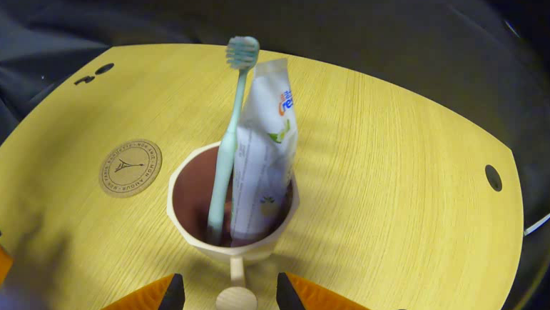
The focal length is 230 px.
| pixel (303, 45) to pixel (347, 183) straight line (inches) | 11.1 |
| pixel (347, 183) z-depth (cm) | 23.6 |
